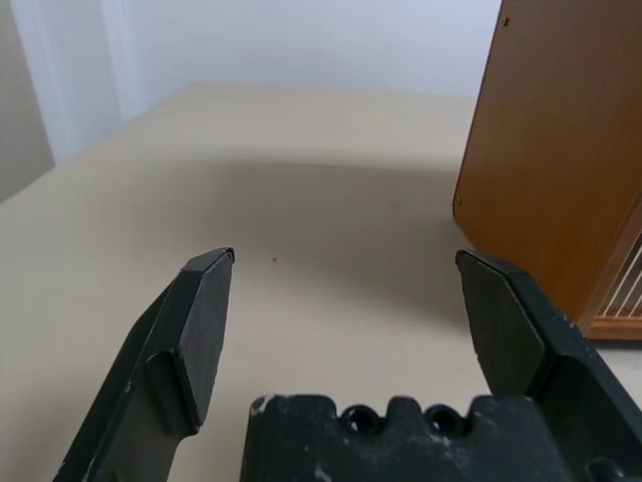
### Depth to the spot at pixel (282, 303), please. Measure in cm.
21.8

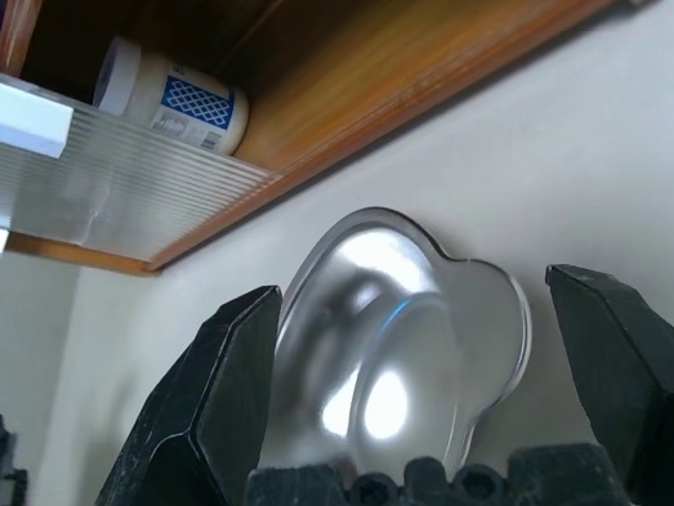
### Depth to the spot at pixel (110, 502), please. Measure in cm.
6.1

